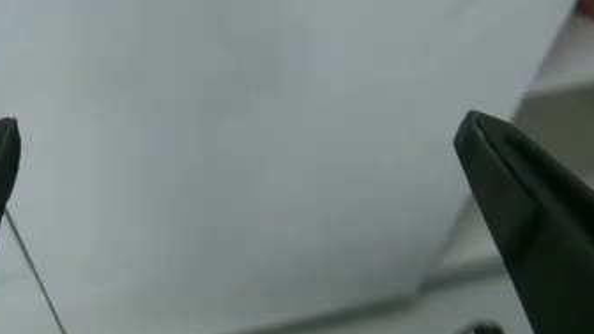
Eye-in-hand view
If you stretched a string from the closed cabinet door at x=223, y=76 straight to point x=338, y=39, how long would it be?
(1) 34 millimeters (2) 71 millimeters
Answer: 2
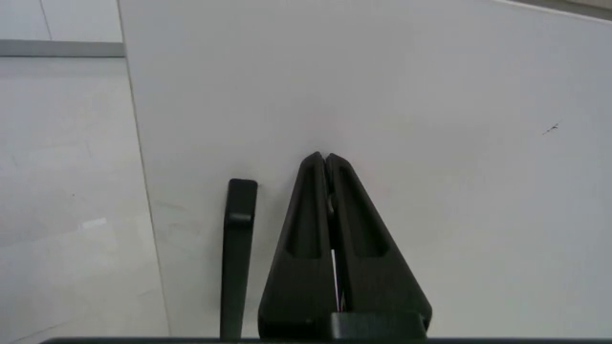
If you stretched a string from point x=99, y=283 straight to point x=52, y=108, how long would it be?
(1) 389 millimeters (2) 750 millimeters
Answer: 2
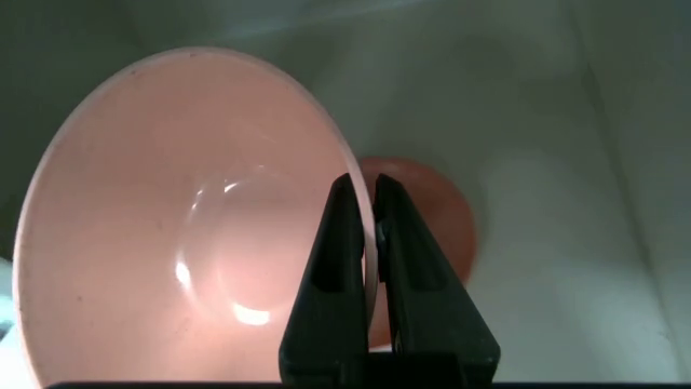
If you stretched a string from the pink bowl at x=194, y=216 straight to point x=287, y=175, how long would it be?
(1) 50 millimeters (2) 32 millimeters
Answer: 1
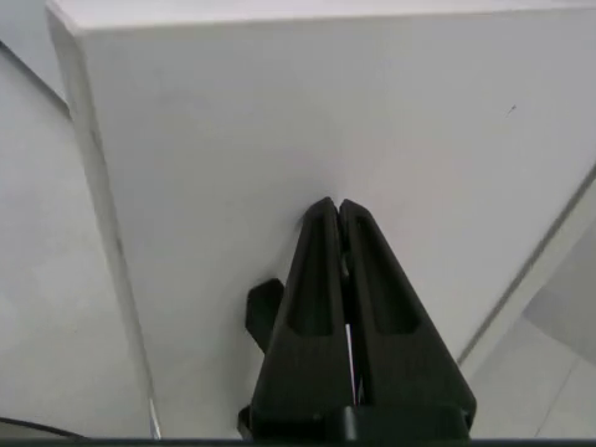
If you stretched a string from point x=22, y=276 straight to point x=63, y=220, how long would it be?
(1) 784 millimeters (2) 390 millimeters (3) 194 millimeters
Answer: 3
